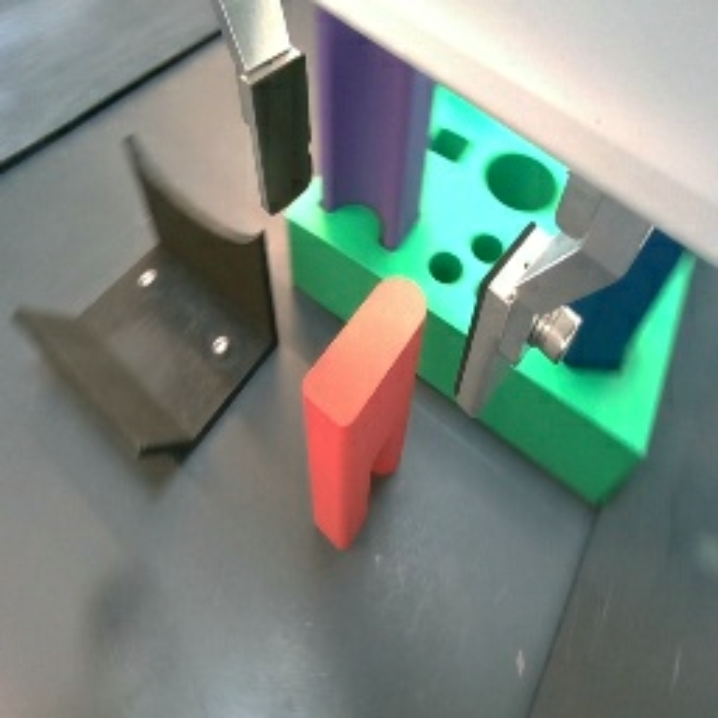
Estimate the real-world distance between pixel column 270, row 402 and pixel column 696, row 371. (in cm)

About 26.0 cm

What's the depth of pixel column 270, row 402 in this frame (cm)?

About 28.2 cm

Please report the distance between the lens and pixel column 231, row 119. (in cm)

About 42.6 cm

